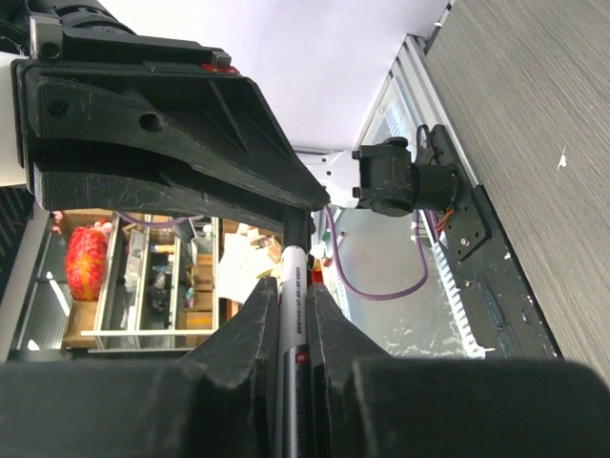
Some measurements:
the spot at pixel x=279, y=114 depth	82cm
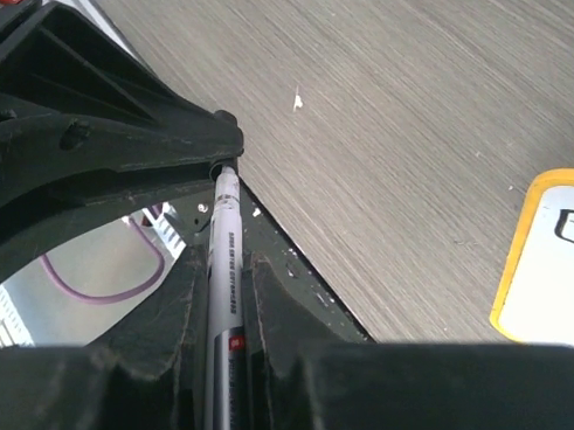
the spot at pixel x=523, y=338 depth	37cm
